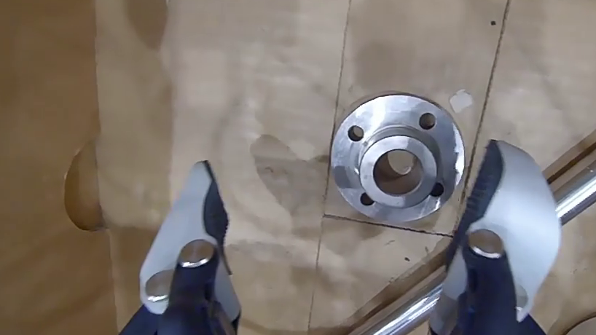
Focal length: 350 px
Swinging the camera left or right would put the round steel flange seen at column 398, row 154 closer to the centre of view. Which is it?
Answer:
Right.
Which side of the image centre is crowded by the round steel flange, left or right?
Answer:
Right.
